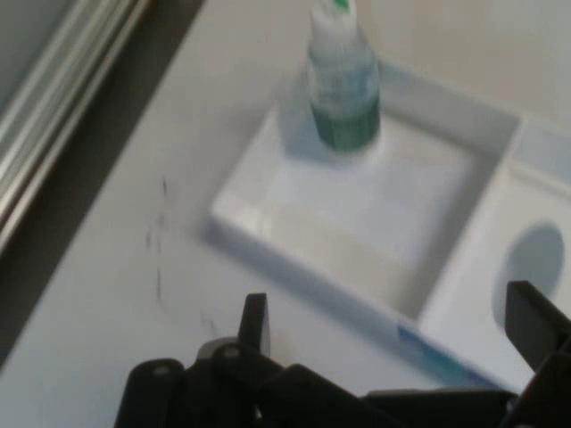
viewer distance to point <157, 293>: 52 cm
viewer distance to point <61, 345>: 52 cm
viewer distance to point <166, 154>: 57 cm
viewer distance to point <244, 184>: 50 cm
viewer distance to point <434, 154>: 53 cm
